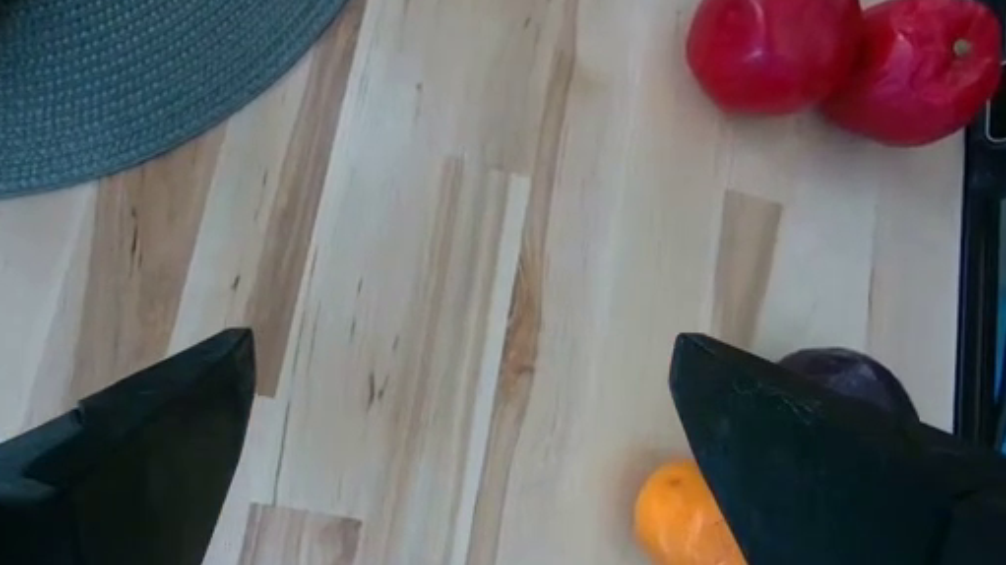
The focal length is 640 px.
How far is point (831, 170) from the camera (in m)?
0.309
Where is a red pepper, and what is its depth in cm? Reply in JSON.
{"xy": [920, 85], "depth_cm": 26.2}
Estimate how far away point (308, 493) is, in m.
0.248
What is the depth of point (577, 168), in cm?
28.6
